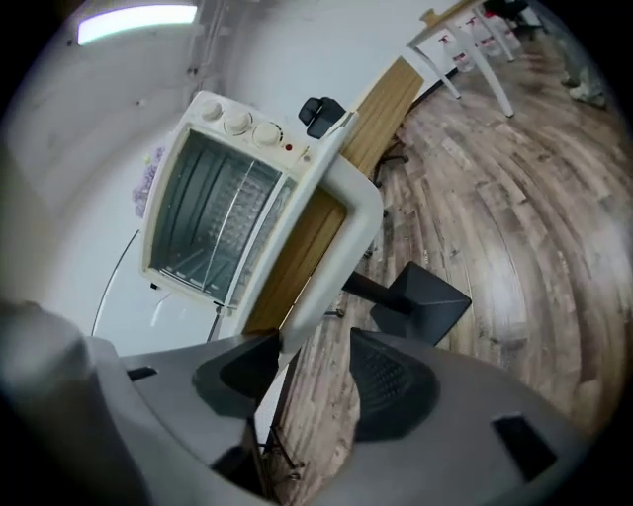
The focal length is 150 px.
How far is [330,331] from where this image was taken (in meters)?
1.103

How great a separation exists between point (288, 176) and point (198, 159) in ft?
0.746

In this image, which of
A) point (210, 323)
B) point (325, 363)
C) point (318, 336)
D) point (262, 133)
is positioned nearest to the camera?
point (262, 133)

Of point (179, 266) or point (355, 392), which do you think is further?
point (355, 392)

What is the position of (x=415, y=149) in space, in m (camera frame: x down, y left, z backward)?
(-1.045, -0.983, -1.107)

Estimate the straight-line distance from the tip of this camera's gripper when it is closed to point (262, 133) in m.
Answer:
0.293

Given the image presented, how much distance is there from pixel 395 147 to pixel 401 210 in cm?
102.8

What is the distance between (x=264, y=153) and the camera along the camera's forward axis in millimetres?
224

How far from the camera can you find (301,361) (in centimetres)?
122.7

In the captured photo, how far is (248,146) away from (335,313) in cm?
114.0

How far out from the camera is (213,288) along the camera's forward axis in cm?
31.9

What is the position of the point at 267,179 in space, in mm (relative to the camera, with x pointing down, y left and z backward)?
(-147, 89, -257)

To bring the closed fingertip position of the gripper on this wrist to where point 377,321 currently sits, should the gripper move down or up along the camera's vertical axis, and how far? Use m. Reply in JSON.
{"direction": "down", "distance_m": 0.305}

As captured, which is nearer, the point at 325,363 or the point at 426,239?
the point at 426,239

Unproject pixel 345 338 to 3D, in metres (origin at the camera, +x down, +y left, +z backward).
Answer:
(0.559, -0.211, -0.940)

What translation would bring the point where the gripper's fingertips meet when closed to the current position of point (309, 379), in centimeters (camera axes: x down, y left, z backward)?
(94.2, 3.9, -90.3)

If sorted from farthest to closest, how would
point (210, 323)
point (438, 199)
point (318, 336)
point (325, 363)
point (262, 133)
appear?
point (318, 336), point (325, 363), point (210, 323), point (438, 199), point (262, 133)

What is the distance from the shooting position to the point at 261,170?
0.247 m

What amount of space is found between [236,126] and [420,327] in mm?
860

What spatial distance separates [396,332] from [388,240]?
64.3cm

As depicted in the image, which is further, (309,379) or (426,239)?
(309,379)

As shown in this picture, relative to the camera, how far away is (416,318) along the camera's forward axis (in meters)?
0.562

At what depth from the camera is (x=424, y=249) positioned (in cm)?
72.1

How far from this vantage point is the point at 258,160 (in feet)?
0.765

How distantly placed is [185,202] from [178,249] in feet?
0.472

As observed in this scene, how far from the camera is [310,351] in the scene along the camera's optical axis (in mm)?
1195

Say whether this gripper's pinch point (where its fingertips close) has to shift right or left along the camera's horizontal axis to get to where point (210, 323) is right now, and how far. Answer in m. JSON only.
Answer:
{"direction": "left", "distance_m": 0.706}
